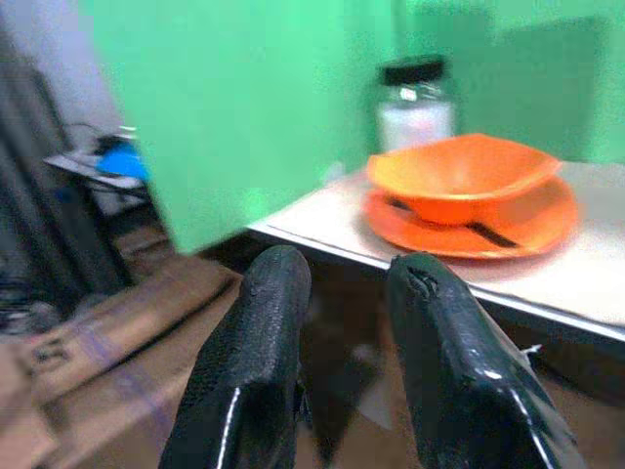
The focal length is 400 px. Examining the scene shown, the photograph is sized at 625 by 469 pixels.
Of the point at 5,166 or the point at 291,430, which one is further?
the point at 5,166

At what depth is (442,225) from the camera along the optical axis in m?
0.43

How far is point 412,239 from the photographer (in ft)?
1.36

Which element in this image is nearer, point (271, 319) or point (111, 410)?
point (271, 319)

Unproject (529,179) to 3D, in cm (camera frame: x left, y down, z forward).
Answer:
(-21.0, -5.4, 39.2)

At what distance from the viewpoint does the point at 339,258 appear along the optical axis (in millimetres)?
443

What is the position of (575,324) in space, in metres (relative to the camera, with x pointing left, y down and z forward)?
(-0.193, 0.068, 0.295)

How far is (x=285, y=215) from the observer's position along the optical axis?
56.4cm

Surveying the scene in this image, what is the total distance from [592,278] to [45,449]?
2.007 feet

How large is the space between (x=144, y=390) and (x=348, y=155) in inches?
18.56

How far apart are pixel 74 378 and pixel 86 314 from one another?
6.98 inches

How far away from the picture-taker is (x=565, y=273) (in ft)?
1.16

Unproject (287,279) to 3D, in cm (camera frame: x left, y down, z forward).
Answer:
(0.6, 0.9, 7.9)

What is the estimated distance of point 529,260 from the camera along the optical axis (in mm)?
377

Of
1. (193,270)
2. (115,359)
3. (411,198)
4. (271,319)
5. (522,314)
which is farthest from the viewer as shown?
(193,270)

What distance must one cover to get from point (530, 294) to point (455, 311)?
1.025 ft

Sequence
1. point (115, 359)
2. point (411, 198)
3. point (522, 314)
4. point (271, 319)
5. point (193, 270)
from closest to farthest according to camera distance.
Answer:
1. point (271, 319)
2. point (522, 314)
3. point (411, 198)
4. point (115, 359)
5. point (193, 270)

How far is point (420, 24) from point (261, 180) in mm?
347

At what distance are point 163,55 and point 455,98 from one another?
1.413ft

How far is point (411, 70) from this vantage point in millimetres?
549

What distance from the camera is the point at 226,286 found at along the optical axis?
0.78 m

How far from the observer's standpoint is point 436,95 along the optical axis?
1.922ft

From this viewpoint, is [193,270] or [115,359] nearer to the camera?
[115,359]
